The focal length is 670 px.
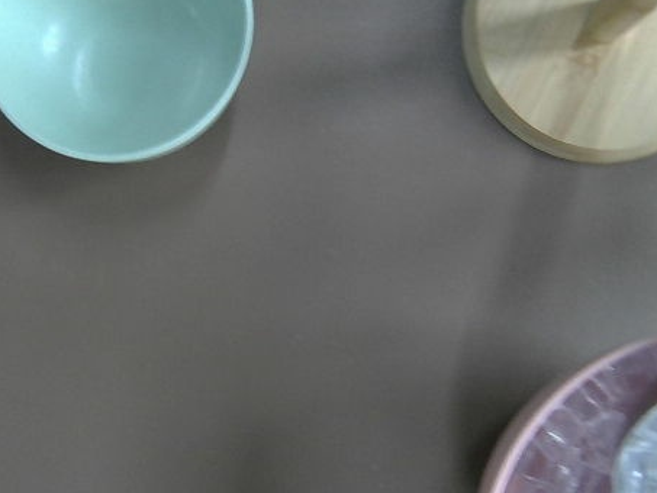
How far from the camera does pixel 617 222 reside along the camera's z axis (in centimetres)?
38.7

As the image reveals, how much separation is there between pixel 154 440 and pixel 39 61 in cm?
21.7

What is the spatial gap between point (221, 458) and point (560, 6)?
0.309 m

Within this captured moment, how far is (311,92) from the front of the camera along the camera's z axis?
0.385m

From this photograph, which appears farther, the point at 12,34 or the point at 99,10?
the point at 99,10

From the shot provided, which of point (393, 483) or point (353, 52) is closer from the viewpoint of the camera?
point (393, 483)

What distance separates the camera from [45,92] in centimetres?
35.6

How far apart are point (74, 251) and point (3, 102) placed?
8.8 cm

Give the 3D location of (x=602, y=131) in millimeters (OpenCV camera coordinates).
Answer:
(148, -62, 379)

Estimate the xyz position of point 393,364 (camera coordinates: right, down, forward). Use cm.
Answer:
(3.6, 6.5, 37.1)

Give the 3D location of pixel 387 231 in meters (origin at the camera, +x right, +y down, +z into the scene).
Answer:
(0.033, -0.008, 0.380)

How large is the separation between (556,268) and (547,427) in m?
0.121

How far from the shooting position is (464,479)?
363mm

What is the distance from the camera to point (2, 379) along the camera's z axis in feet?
1.183

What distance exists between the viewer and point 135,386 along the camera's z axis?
36.5 centimetres

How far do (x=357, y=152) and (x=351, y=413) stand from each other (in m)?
0.146

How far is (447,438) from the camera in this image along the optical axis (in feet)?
1.200

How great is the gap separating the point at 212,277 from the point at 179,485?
117 millimetres

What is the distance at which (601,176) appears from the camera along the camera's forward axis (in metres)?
0.389

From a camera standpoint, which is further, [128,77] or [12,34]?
[128,77]

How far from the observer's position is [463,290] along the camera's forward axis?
1.239 ft
